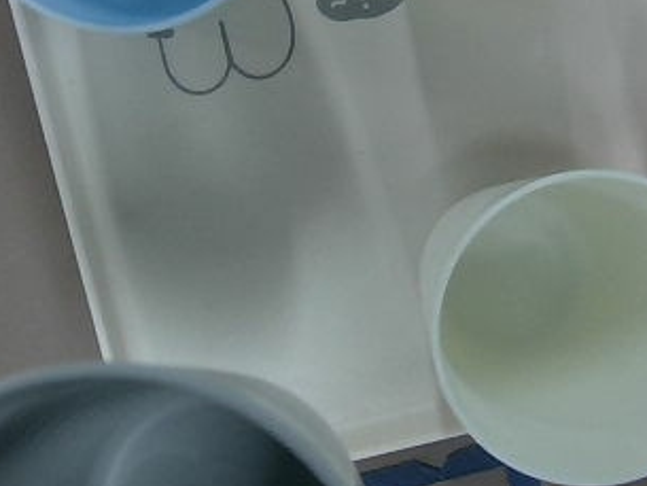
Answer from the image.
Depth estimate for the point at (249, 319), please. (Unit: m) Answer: 0.316 metres
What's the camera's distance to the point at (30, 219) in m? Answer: 0.313 metres
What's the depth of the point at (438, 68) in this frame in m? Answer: 0.308 metres
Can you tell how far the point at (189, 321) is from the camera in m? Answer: 0.316 metres
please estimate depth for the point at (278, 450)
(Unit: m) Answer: 0.212 metres
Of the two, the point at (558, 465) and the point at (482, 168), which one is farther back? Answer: the point at (482, 168)
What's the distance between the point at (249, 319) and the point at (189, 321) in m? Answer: 0.019 metres
